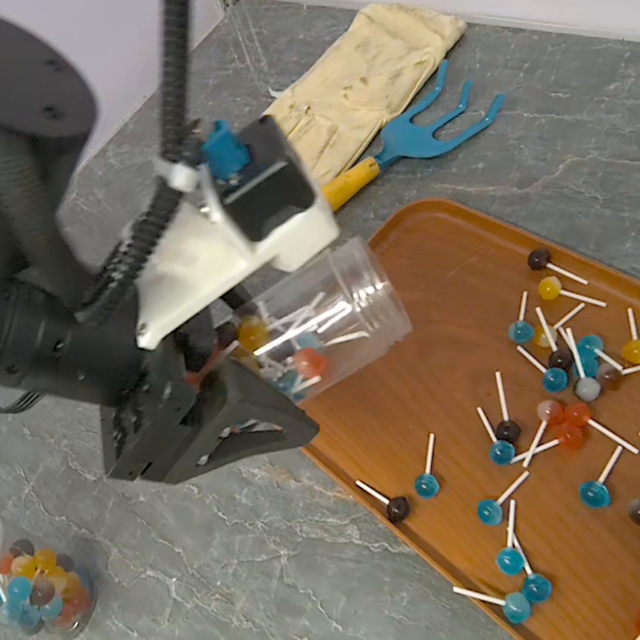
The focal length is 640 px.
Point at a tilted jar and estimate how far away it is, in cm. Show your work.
Position in the image: (334, 318)
Opposite edges: (257, 365), (389, 281)
Span in pixels = sqrt((389 - 257)^2 + (365 - 281)^2) = 156 px
True span: about 6.5 cm
Distance = focal length * true span / span in pixels = 640 * 6.5 / 156 = 26.7 cm
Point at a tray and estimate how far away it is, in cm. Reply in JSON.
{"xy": [431, 258], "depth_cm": 49.5}
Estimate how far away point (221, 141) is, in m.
0.215
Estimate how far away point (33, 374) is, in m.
0.233
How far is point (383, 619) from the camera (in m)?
0.378
